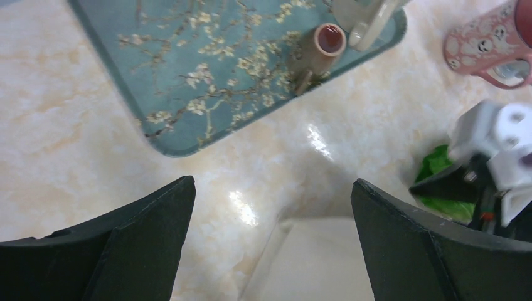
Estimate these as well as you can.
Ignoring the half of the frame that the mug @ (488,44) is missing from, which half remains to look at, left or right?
right
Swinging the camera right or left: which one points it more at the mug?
right
